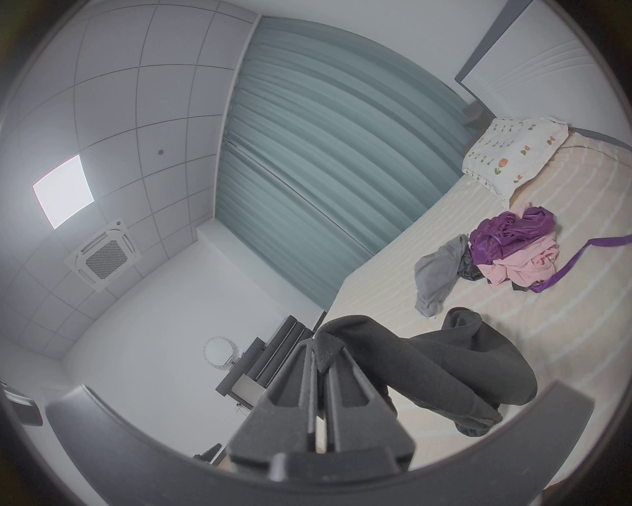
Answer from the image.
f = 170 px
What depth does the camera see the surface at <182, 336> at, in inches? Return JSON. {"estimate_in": 84.5}
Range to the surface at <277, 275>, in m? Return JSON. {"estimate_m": 3.094}
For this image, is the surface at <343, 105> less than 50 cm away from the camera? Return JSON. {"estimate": false}
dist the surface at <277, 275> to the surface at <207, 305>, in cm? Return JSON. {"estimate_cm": 136.0}
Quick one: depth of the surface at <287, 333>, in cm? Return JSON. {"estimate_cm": 263.7}
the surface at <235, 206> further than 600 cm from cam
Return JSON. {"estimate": false}
